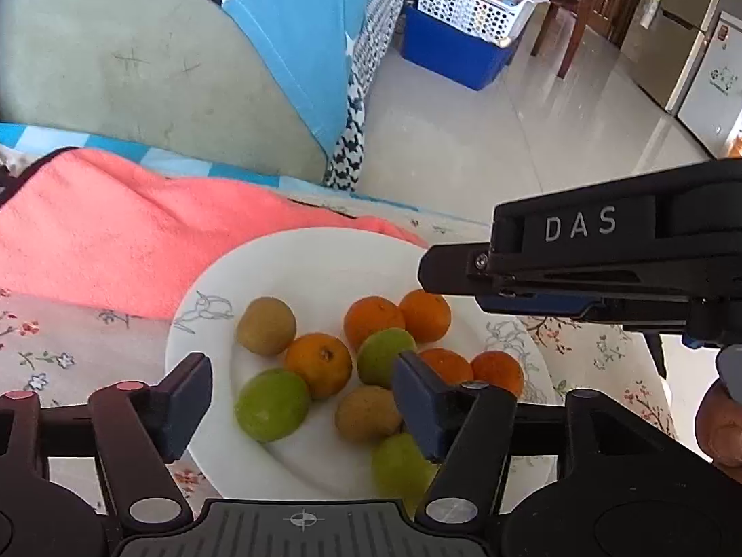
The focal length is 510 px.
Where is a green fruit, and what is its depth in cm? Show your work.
Position in the image: (272, 403)
Edge pixels: (239, 427), (305, 383)
Span in pixels = sqrt((305 - 239)^2 + (427 - 383)^2) = 79 px
Actual span: about 3.4 cm
Depth = focal length * actual span / span in pixels = 510 * 3.4 / 79 = 21.9 cm
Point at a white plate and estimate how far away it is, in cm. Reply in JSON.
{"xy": [210, 315], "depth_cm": 25.1}
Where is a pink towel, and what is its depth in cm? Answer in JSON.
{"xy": [142, 240], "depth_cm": 27.1}
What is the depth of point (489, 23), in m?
1.493
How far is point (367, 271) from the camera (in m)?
0.308
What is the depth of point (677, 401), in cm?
71.3
